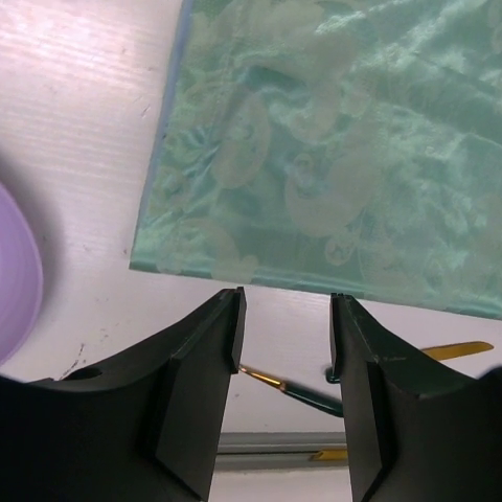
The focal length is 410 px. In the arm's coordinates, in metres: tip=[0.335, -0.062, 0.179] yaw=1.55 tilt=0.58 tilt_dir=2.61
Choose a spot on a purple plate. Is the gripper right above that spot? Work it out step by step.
Purple plate: at (4, 274)
Going straight down, the gripper lands at: (224, 196)
Gap right in the picture ≈ -0.145 m
Gap up in the picture ≈ -0.041 m
Picture right, in the arm's axes = (cos(yaw), sin(yaw)) = (cos(1.55), sin(1.55)) = (0.021, 1.000)
Picture up, in the arm's axes = (-sin(yaw), cos(yaw)) = (-1.000, 0.021)
Move = gap right × picture right + gap up × picture up = -0.145 × (0.021, 1.000) + (-0.041) × (-1.000, 0.021) = (0.038, -0.146) m
Target = tip + move = (0.335, -0.062) + (0.038, -0.146) = (0.373, -0.208) m
Length of the move = √(0.038² + (-0.146)²) = 0.151 m
Lined up (within 0.02 m)? 0.151 ≥ 0.02, so no
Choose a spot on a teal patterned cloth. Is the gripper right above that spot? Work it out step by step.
Teal patterned cloth: at (430, 154)
Going straight down, the gripper lands at: (224, 196)
Gap right in the picture ≈ 0.164 m
Gap up in the picture ≈ 0.024 m
Picture right, in the arm's axes = (cos(yaw), sin(yaw)) = (cos(1.55), sin(1.55)) = (0.021, 1.000)
Picture up, in the arm's axes = (-sin(yaw), cos(yaw)) = (-1.000, 0.021)
Move = gap right × picture right + gap up × picture up = 0.164 × (0.021, 1.000) + 0.024 × (-1.000, 0.021) = (-0.021, 0.165) m
Target = tip + move = (0.335, -0.062) + (-0.021, 0.165) = (0.314, 0.103) m
Length of the move = √((-0.021)² + 0.165²) = 0.166 m
Lined up (within 0.02 m)? 0.166 ≥ 0.02, so no
